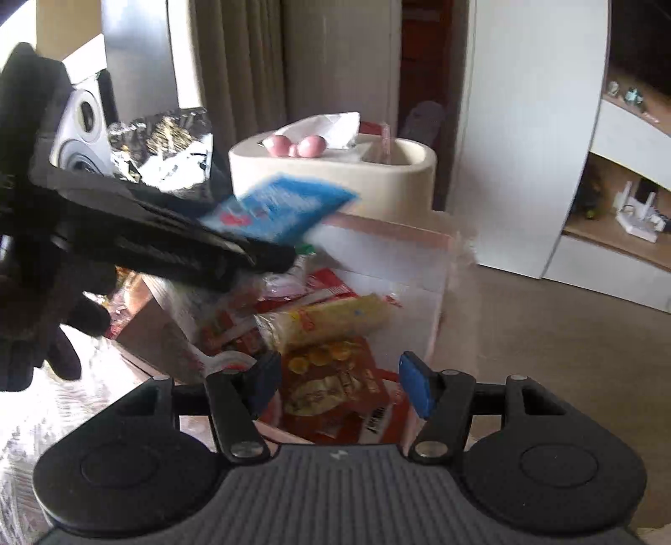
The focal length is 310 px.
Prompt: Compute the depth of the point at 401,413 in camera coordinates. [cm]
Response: About 19.4 centimetres.

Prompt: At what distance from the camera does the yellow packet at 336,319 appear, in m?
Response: About 0.216 metres.

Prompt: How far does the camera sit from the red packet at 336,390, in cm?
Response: About 18.8 centimetres.

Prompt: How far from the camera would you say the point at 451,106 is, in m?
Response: About 0.879 metres.

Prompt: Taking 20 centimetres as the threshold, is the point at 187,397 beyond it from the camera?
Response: No.

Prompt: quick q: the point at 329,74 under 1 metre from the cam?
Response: Yes.

